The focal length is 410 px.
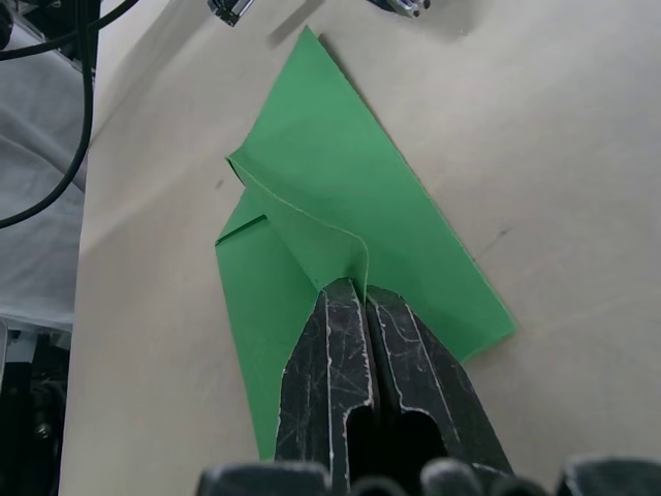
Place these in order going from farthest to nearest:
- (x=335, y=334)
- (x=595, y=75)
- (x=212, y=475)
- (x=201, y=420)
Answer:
(x=201, y=420)
(x=595, y=75)
(x=335, y=334)
(x=212, y=475)

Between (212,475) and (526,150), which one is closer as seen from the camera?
(212,475)

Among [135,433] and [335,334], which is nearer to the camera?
[335,334]

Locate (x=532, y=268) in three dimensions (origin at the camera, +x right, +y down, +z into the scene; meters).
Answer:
(0.046, 0.005, 0.092)

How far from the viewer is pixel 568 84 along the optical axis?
100 mm

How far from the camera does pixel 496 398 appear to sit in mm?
86

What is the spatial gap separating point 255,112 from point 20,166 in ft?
1.574

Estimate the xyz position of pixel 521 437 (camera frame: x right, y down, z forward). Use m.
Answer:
(0.039, 0.039, 0.082)

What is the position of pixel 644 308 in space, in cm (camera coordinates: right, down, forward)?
(6.1, 1.2, 7.8)

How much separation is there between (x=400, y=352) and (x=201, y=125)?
16.9cm

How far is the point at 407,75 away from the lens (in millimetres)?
133

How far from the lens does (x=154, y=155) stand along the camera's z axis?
0.706 feet

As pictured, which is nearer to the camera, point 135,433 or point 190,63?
point 135,433

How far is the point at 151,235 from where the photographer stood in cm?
18.8

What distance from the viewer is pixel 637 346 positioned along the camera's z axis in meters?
0.076

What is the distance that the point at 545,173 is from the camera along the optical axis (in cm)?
9.7

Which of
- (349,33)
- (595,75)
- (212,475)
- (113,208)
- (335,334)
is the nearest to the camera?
(212,475)

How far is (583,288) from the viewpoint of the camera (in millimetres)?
85

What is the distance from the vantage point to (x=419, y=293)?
10.5 centimetres

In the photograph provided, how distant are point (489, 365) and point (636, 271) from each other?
3.5 centimetres

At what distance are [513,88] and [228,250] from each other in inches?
4.24

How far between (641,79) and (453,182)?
0.047 m

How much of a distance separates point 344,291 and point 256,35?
16.2 cm
